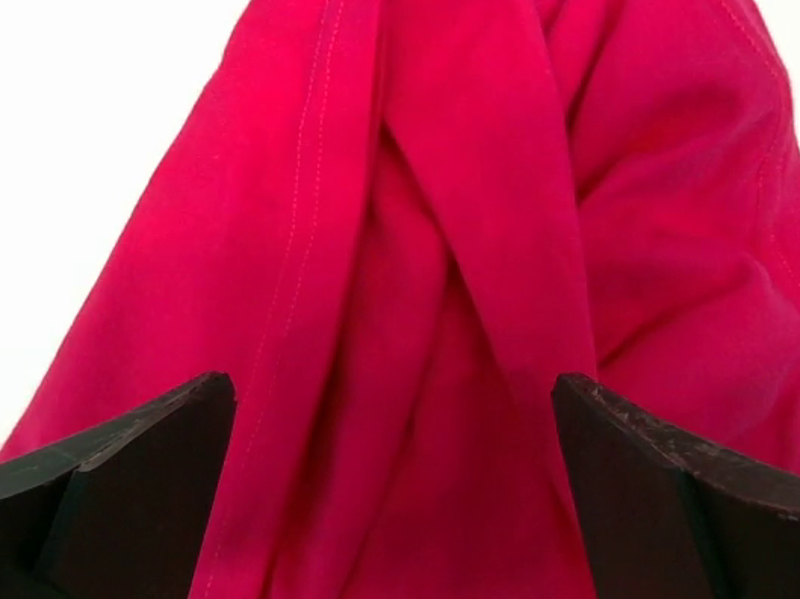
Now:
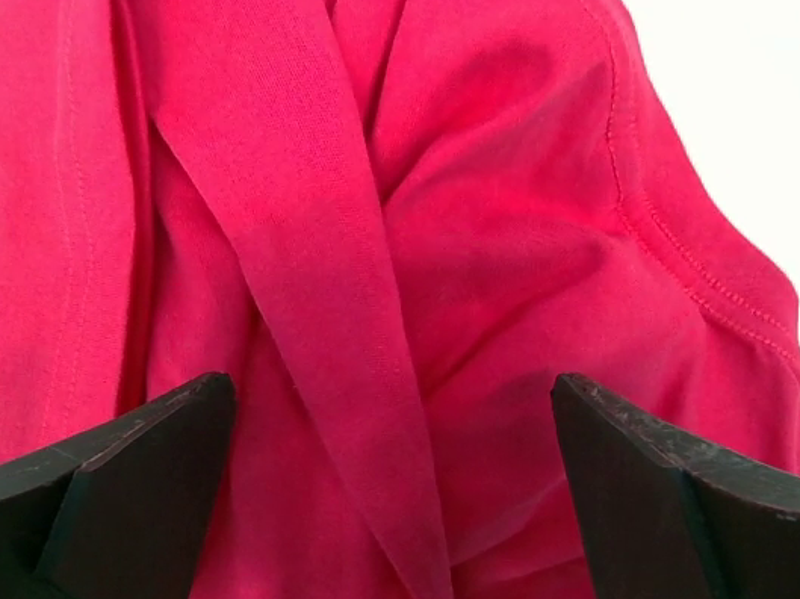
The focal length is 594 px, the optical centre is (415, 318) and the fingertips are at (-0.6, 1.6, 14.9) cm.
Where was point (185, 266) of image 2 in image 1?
[392, 245]
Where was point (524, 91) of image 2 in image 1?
[705, 127]
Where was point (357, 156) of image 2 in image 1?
[561, 165]
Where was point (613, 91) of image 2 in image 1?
[774, 136]
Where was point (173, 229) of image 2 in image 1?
[385, 210]
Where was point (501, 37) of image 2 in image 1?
[692, 79]
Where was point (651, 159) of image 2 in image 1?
[785, 198]
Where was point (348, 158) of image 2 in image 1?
[555, 165]
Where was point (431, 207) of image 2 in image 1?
[612, 217]
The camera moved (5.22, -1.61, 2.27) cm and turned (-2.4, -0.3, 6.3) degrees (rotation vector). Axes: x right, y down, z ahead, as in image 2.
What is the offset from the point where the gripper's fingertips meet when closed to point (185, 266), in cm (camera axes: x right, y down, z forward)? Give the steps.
Same point in image 1: (392, 245)
Lens distortion: small
With the camera's turn undone = (392, 245) rotated by (2.4, 0.3, -6.3) degrees = (386, 222)
Disparity in x = 386 - 185 = 201 px
Pixels from centre = 386 - 415 = -29 px
Depth = (focal length * move right - pixels from centre * move ahead) / disparity = (594 * 5.22 - (-29) * 2.27) / 201 = (3100.68 - (-65.83)) / 201 = 3166.51 / 201 = 15.8 cm
Right of the camera = (x - centre x) * depth / focal length = (185 - 415) * 15.8 / 594 = -6.1 cm
Down from the camera = (y - centre y) * depth / focal length = (266 - 318) * 15.8 / 594 = -1.4 cm
From the fingertips = (right, down, depth) - fingertips = (-6.1, -1.4, 15.8) - (-0.6, 1.6, 14.9) = (-5.5, -3.0, 0.9) cm
Between the fingers? no
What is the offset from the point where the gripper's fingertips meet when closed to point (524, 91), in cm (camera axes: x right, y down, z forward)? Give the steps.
Same point in image 1: (705, 127)
Lens distortion: small
With the camera's turn undone = (705, 127) rotated by (2.4, 0.3, -6.3) degrees = (689, 67)
Disparity in x = 689 - 524 = 165 px
Pixels from centre = 689 - 415 = 274 px
Depth = (focal length * move right - pixels from centre * move ahead) / disparity = (594 * 5.22 - 274 * 2.27) / 165 = (3100.68 - 621.98) / 165 = 2478.7 / 165 = 15.0 cm
Right of the camera = (x - centre x) * depth / focal length = (524 - 415) * 15.0 / 594 = 2.8 cm
Down from the camera = (y - centre y) * depth / focal length = (91 - 318) * 15.0 / 594 = -5.7 cm
From the fingertips = (right, down, depth) - fingertips = (2.8, -5.7, 15.0) - (-0.6, 1.6, 14.9) = (3.4, -7.3, 0.1) cm
Between the fingers? no
